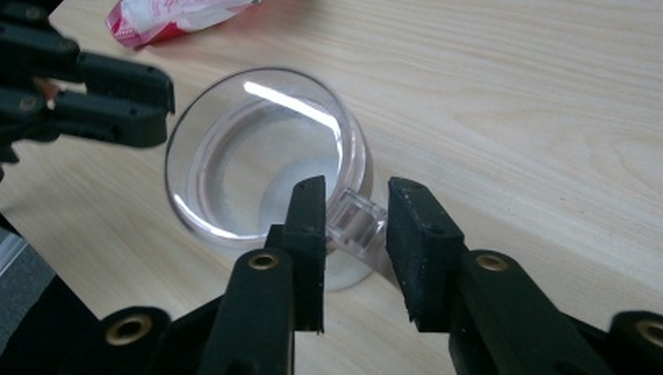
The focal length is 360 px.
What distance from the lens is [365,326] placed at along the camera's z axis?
0.200 m

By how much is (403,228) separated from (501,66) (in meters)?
0.204

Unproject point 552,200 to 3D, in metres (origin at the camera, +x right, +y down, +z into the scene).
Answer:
(0.124, 0.007, 0.200)

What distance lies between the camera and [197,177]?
0.163m

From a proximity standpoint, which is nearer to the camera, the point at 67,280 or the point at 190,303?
the point at 190,303

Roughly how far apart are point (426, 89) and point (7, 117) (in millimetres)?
227

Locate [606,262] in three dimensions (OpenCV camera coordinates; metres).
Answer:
(0.140, 0.038, 0.182)

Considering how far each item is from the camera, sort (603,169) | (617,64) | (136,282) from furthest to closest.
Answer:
(136,282)
(617,64)
(603,169)

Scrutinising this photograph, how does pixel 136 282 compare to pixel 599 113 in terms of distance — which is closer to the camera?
pixel 599 113

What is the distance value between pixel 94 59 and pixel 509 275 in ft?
0.591

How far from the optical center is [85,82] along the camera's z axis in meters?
0.159

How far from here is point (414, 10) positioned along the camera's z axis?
27.8 centimetres

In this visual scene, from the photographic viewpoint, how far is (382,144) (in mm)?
241

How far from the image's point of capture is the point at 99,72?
0.156 meters

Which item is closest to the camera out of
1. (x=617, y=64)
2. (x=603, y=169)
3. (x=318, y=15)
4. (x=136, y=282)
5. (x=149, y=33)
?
(x=603, y=169)

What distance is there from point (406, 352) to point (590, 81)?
198 mm

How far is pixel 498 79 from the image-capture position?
0.237 metres

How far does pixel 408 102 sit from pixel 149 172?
0.696 ft

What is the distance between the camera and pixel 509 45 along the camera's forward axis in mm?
244

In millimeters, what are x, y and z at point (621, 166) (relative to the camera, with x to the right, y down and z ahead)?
(160, -12, 197)

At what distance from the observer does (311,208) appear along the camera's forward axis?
8.4cm

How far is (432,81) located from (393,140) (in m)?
0.053
